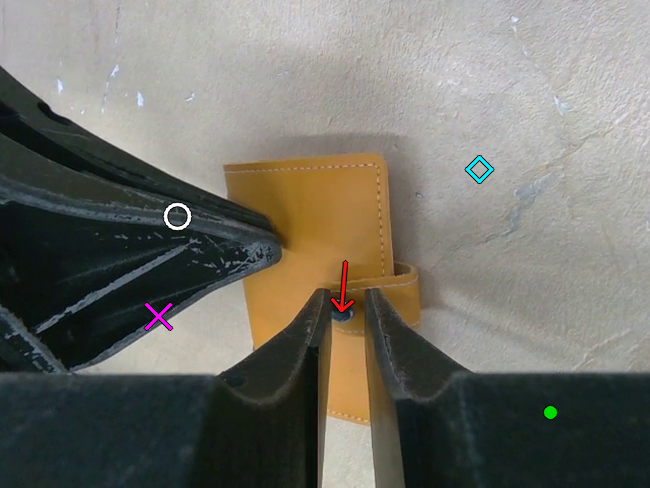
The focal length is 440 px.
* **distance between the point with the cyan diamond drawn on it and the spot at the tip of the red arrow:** 0.07 metres
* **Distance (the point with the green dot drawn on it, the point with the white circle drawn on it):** 0.12 metres
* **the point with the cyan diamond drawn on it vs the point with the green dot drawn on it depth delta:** 0.11 metres
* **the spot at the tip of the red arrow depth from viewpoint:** 0.16 metres
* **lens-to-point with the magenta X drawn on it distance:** 0.15 metres
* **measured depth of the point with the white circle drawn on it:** 0.13 metres
